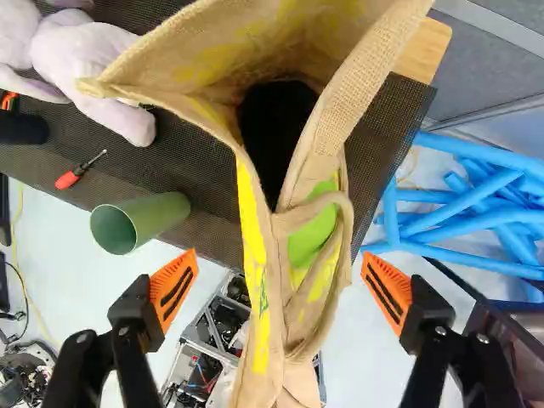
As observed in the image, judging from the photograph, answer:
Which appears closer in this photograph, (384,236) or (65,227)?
(384,236)

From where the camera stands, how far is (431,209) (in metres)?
0.997

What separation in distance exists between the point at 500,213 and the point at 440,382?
1.107 m

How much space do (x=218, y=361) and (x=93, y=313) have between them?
1401 mm

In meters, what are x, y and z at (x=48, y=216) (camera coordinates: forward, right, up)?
(1.339, -1.587, -0.030)

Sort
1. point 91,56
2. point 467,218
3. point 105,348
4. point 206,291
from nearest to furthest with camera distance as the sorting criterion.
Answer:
point 105,348, point 91,56, point 467,218, point 206,291

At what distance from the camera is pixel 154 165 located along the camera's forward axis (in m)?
0.466

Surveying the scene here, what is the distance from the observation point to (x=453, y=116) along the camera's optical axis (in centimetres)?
72.6

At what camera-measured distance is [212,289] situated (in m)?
1.298

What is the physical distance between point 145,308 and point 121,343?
1.9 centimetres

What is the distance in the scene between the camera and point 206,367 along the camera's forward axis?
0.777m

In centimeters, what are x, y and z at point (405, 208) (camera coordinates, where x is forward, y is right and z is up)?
(102.1, 63.2, 1.7)

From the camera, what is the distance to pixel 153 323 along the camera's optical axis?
11.4 cm

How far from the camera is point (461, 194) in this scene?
86.2cm

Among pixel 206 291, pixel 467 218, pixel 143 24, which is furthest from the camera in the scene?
pixel 206 291

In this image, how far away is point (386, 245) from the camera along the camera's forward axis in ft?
3.353

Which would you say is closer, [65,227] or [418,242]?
[418,242]

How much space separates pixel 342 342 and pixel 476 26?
1472 mm

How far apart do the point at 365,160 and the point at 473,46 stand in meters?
0.323

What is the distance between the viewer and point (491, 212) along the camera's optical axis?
2.718 ft

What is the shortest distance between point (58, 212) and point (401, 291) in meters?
1.966

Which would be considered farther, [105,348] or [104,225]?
[104,225]

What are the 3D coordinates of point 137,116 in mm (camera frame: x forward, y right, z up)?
(383, -273, 183)
